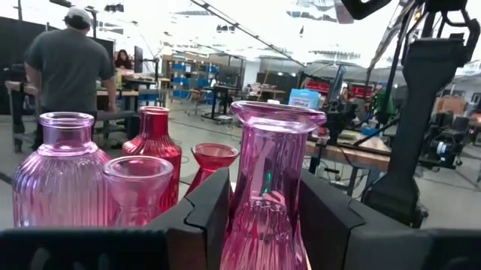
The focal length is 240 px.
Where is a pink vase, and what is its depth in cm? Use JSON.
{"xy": [139, 167], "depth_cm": 14.8}
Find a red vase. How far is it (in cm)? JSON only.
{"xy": [152, 143], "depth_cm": 24.2}
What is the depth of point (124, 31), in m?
5.027
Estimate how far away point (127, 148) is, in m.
0.239
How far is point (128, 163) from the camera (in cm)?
14.7
